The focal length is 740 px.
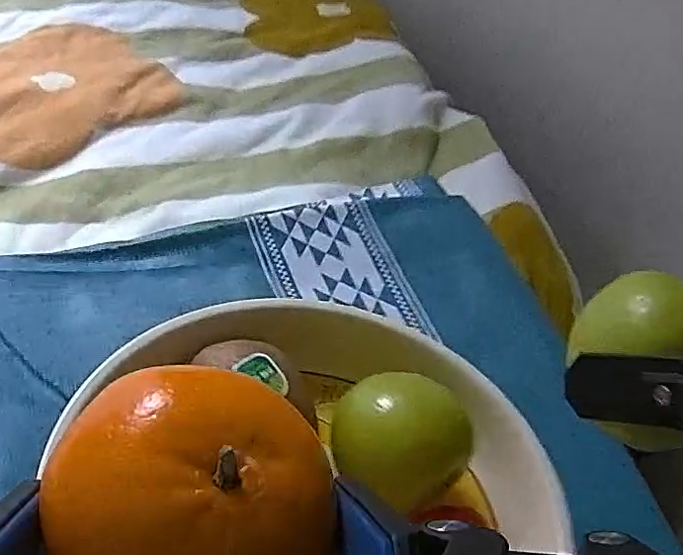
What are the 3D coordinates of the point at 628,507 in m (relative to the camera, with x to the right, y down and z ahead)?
(0.138, 0.102, 0.316)

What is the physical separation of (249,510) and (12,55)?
2.754ft

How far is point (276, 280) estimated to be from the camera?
377mm

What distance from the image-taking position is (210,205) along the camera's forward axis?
0.69m

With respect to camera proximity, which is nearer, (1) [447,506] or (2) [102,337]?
(1) [447,506]

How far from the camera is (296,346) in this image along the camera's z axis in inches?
12.56

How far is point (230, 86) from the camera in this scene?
0.85 m

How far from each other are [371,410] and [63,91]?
2.120ft

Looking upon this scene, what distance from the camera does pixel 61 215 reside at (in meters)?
0.66

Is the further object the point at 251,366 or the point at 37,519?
the point at 251,366

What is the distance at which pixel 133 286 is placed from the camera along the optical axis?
0.35 meters

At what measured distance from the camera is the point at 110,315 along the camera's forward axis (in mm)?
333

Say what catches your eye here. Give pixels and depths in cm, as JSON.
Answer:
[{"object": "large orange", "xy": [188, 512], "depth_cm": 11.1}, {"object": "white bowl", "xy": [523, 438], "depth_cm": 29.9}]

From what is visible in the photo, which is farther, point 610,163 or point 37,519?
point 610,163

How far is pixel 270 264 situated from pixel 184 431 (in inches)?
10.53

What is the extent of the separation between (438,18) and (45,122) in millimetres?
692

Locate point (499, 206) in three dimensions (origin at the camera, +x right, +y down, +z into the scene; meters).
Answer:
(0.162, -0.072, 0.738)

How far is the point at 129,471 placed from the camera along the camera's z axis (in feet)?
0.37
